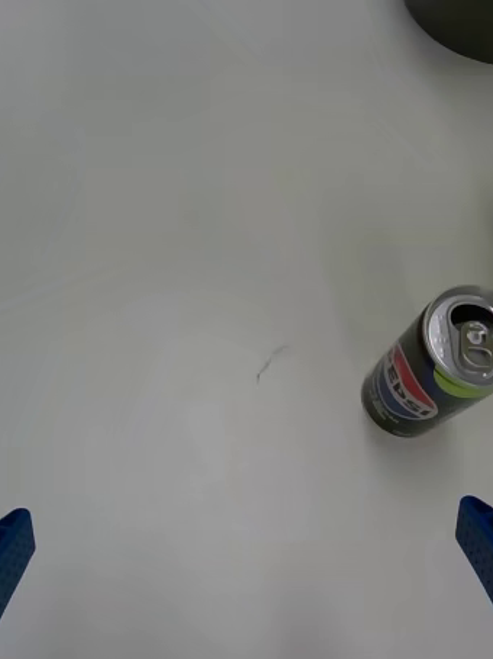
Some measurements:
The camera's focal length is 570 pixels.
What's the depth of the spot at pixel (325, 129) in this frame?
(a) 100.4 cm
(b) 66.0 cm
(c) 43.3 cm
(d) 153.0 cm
(c)

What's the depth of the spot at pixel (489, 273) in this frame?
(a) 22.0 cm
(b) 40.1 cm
(b)

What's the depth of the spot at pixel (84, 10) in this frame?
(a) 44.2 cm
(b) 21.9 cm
(a)

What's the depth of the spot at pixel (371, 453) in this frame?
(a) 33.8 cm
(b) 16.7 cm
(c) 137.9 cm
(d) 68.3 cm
(a)

